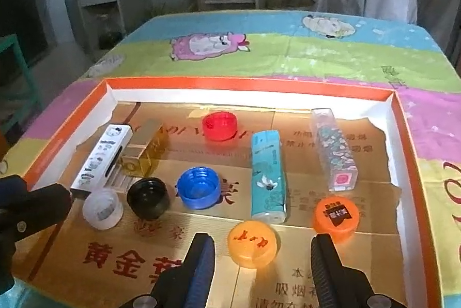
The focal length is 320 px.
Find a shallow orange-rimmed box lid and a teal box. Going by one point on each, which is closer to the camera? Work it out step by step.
Shallow orange-rimmed box lid: pixel (418, 199), depth ~ 19.0 cm
Teal box: pixel (269, 175), depth ~ 22.0 cm
Comparison: 19.0 < 22.0
Answer: shallow orange-rimmed box lid
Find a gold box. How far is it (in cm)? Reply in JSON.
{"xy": [144, 149], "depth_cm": 23.6}
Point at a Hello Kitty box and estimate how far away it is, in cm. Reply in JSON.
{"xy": [101, 162], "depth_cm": 23.7}
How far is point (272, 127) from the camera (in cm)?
28.5
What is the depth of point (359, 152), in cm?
25.6
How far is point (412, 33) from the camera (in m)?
0.487
